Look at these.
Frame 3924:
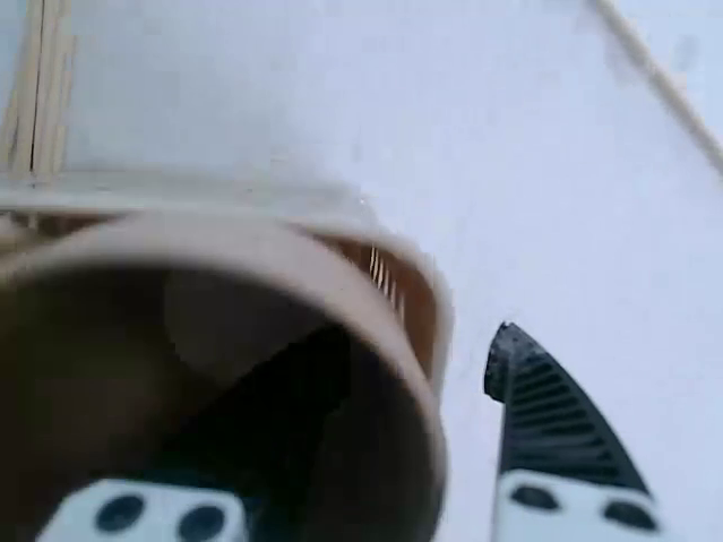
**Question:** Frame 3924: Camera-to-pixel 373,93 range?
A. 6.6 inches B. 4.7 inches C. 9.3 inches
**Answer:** C. 9.3 inches

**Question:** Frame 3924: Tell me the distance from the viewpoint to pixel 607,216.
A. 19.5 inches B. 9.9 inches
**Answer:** B. 9.9 inches

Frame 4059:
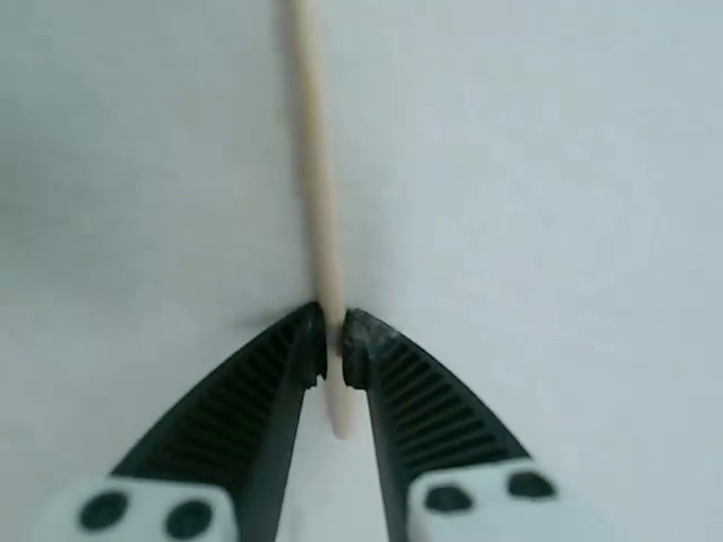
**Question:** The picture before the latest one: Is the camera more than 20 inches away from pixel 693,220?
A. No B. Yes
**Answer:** A. No

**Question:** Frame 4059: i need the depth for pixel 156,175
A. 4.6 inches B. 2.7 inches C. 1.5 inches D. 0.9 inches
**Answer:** A. 4.6 inches

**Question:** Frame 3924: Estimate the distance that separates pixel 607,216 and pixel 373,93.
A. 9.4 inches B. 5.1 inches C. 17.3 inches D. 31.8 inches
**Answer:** B. 5.1 inches

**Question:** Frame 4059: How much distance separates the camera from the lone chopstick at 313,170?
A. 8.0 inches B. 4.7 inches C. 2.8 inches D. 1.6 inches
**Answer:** B. 4.7 inches

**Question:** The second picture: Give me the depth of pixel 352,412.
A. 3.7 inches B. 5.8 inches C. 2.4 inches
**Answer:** B. 5.8 inches

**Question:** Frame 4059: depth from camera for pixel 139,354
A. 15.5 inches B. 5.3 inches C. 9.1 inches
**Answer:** B. 5.3 inches

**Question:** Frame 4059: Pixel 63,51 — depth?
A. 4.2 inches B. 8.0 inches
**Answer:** A. 4.2 inches

